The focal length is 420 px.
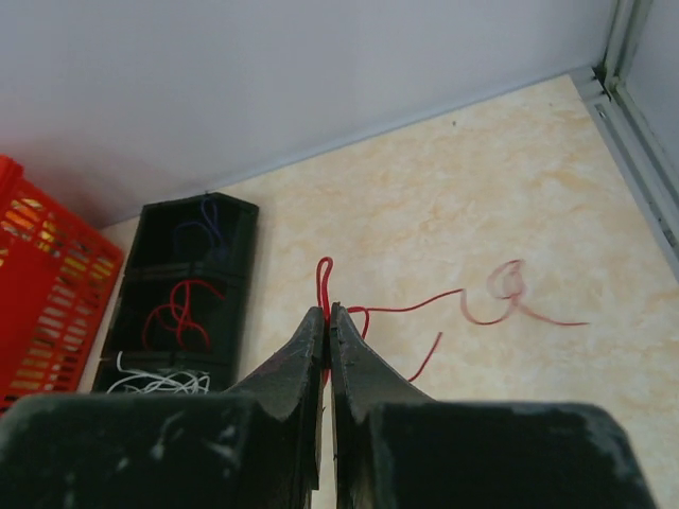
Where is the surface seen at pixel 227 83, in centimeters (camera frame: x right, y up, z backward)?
(-15.1, 23.7, -56.0)

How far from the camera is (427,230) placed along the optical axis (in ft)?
1.816

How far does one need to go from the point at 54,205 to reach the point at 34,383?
0.255 meters

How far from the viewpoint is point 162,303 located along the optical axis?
626 millimetres

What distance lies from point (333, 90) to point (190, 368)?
420 millimetres

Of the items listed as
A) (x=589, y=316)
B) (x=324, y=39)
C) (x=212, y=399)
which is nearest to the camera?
(x=212, y=399)

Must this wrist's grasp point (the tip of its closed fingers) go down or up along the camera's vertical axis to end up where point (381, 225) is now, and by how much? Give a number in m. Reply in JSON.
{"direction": "up", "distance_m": 0.066}

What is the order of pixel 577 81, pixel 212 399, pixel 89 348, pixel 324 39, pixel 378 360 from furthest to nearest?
pixel 89 348 > pixel 577 81 > pixel 324 39 > pixel 378 360 > pixel 212 399

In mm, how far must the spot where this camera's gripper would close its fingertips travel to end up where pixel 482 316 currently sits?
378

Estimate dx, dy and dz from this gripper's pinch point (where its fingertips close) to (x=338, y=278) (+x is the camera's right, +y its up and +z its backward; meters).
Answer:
(0.003, -0.008, -0.421)

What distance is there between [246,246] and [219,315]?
0.108 m

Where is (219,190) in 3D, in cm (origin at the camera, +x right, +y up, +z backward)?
(-21.2, 11.9, -73.2)

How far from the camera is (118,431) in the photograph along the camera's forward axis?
0.032m

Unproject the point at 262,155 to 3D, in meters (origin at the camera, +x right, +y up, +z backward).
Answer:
(-0.127, 0.170, -0.690)

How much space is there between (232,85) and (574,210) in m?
0.469

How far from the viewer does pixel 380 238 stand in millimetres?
574

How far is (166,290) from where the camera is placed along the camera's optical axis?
24.53 inches

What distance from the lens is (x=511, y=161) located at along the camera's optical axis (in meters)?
0.552

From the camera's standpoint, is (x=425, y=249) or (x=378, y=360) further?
(x=425, y=249)

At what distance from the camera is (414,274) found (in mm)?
534

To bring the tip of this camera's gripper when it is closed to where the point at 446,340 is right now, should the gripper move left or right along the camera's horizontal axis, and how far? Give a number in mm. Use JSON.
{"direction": "right", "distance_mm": 129}

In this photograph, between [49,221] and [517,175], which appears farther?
[49,221]

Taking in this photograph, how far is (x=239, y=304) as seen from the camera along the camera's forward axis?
1.874 feet

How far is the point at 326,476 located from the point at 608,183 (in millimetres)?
537

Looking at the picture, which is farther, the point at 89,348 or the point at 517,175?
the point at 89,348

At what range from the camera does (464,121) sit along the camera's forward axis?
0.605m

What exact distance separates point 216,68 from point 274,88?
0.079 metres
